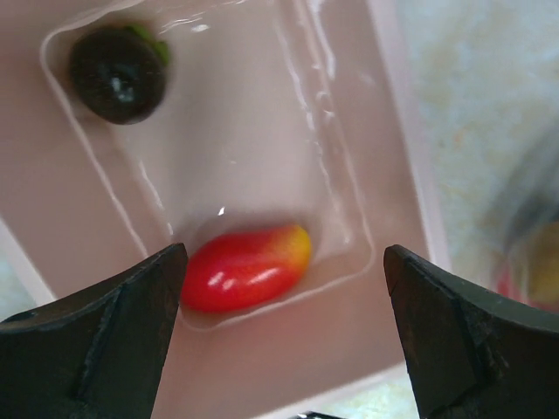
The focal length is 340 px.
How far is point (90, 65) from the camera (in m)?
0.220
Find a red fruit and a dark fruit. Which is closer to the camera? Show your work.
Red fruit: at (239, 271), depth ~ 27.7 cm
Dark fruit: at (117, 69), depth ~ 22.1 cm
Compare the depths: 22.1 < 27.7
Closer: dark fruit
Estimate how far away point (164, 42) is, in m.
0.267
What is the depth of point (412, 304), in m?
0.117
